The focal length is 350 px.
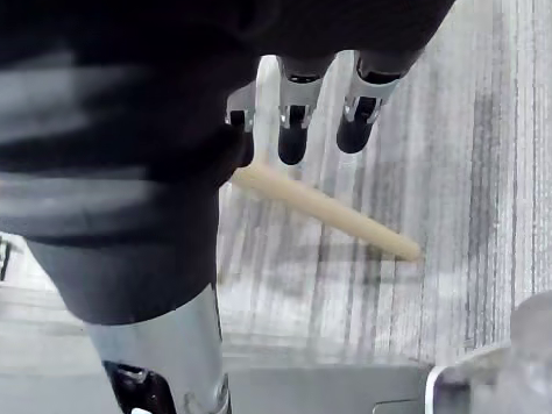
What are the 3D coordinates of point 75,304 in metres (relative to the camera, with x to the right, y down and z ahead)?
(-0.034, 0.016, 0.056)

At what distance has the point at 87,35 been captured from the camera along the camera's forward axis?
0.125ft

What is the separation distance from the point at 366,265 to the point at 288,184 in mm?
201

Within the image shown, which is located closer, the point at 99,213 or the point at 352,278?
the point at 99,213

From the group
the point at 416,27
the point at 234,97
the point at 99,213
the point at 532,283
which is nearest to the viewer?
the point at 99,213

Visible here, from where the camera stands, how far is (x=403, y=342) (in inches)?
16.13

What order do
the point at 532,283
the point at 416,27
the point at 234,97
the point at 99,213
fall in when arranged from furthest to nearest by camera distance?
1. the point at 532,283
2. the point at 234,97
3. the point at 416,27
4. the point at 99,213

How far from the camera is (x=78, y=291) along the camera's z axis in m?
0.054

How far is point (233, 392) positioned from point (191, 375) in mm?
175

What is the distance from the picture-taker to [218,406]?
0.068m

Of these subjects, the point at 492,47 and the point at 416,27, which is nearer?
the point at 416,27

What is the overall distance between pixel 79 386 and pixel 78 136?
0.163 meters

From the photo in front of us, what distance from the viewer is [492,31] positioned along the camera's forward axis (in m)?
0.450

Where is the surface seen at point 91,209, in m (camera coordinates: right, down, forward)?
(-0.026, 0.000, 0.048)

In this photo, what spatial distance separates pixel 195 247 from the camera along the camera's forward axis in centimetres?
6.0

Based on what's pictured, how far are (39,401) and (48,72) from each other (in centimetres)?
16.6

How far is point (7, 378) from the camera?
0.139 metres

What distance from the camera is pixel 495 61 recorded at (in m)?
0.436

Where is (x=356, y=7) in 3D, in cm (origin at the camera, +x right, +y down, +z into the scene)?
(1.5, -3.7, 7.0)

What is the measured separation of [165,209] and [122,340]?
0.025 metres

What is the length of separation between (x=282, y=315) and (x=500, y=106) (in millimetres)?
387

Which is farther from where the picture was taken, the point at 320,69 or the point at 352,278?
the point at 352,278

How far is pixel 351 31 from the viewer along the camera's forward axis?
0.257 feet
